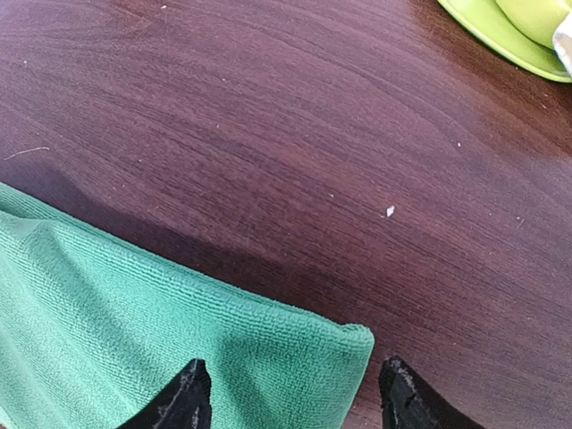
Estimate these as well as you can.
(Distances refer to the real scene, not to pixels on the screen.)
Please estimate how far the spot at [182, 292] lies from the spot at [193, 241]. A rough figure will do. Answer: 3 cm
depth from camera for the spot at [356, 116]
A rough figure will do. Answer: 14 cm
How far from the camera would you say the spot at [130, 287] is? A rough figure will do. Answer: 11 cm
